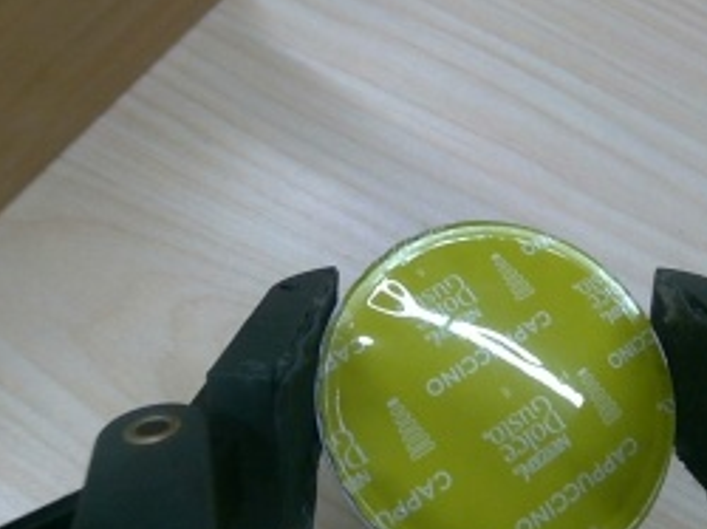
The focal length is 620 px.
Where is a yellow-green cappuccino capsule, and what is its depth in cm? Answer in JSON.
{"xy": [496, 397], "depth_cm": 7.5}
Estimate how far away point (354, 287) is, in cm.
7.9
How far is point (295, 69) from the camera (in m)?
0.18
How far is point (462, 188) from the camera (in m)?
0.17
